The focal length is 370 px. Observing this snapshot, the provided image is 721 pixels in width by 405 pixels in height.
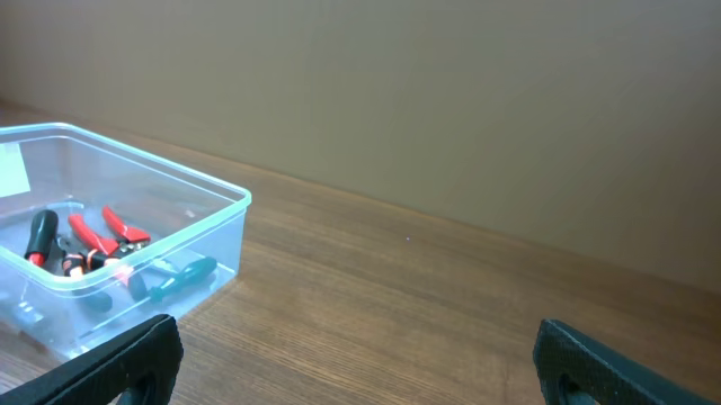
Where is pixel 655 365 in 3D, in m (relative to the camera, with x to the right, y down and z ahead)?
(0.313, 0.173, 0.380)

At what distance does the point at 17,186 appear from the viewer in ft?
1.404

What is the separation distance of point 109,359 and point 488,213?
1.955 ft

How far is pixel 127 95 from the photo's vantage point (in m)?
0.712

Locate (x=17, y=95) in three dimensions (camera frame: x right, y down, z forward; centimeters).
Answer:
(-74.4, -23.2, 79.3)

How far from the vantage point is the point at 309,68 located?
0.593 metres

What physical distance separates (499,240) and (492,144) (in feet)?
0.498

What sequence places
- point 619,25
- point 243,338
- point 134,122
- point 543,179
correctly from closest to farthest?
point 243,338, point 619,25, point 543,179, point 134,122

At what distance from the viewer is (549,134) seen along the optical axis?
0.533 meters

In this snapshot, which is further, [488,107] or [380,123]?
[380,123]

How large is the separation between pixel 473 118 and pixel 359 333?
368 mm

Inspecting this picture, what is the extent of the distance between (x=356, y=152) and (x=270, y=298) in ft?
1.060

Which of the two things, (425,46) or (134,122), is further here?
(134,122)

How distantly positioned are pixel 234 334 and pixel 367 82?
0.417 meters

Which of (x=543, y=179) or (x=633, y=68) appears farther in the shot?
(x=543, y=179)

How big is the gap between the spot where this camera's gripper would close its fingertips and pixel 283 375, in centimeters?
23.6

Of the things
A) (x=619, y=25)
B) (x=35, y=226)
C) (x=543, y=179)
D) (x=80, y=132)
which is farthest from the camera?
(x=543, y=179)

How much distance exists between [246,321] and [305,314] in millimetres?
57

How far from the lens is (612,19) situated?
462 mm

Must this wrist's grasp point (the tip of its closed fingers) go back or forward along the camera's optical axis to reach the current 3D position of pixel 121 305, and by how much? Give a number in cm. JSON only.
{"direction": "forward", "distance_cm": 17.3}

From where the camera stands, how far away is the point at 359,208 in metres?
0.603

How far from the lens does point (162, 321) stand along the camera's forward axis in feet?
0.288

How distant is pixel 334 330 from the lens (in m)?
0.349

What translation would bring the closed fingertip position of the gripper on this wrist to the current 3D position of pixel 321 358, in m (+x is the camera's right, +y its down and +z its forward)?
(-0.031, 0.103, 0.223)

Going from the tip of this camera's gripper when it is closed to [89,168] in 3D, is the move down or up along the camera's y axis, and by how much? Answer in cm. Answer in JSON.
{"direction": "up", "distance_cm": 7.5}

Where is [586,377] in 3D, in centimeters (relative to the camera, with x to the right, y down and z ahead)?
(4.7, 3.6, 7.4)

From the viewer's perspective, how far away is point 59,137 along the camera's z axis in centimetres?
44.3
